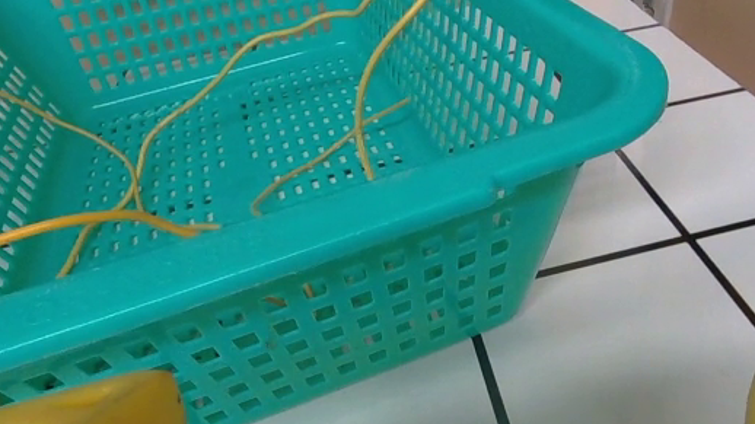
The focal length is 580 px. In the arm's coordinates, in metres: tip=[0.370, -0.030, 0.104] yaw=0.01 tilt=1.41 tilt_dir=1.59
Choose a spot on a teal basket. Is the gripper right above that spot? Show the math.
Teal basket: at (359, 276)
Spot straight below the gripper: below the image
Error right in the image ≈ -0.028 m
Error up in the image ≈ 0.052 m
Image right, in the arm's axes = (cos(yaw), sin(yaw)) = (cos(0.01), sin(0.01)) = (1.000, 0.010)
Image up, in the arm's axes = (-sin(yaw), cos(yaw)) = (-0.010, 1.000)
Move = error right × image right + error up × image up = -0.028 × (1.000, 0.010) + 0.052 × (-0.010, 1.000) = (-0.029, 0.052) m
New position = tip + move = (0.370, -0.030) + (-0.029, 0.052) = (0.341, 0.022) m
Length of the move = √((-0.029)² + 0.052²) = 0.060 m
Lined up (within 0.02 m)? 0.060 ≥ 0.02, so no
